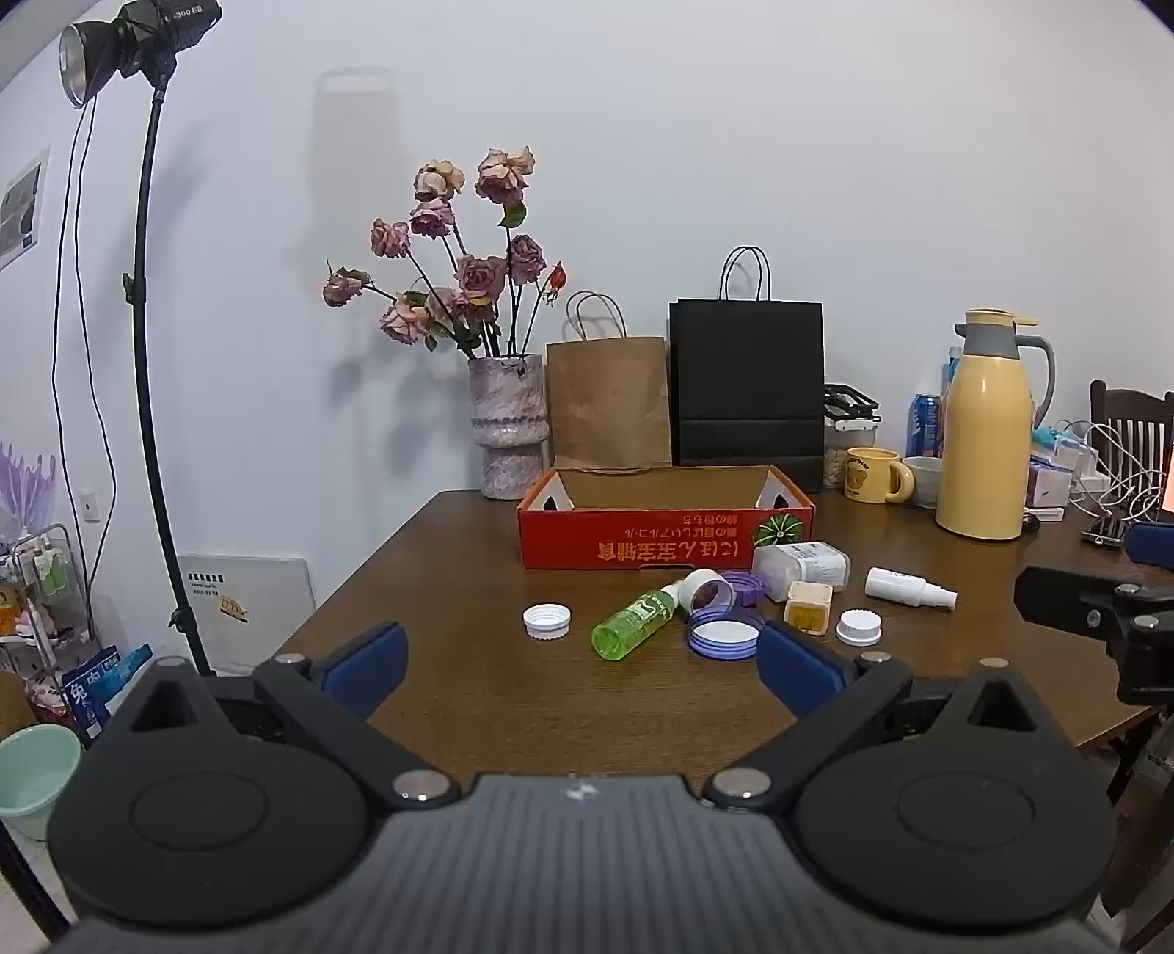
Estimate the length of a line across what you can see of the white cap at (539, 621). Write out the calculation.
Actual size ≈ 4.1 cm
Edge pixels: (522, 621), (570, 621)
Size in pixels = 570 - 522 = 48 px
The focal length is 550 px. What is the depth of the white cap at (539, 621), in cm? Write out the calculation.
Depth = focal length * actual size / size in pixels = 550 * 4.1 / 48 = 47.0 cm
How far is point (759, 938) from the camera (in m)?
0.034
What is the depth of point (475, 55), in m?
0.822
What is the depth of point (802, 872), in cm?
4.2
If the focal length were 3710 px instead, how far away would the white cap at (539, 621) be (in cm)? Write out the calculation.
Depth = focal length * actual size / size in pixels = 3710 * 4.1 / 48 = 316.9 cm
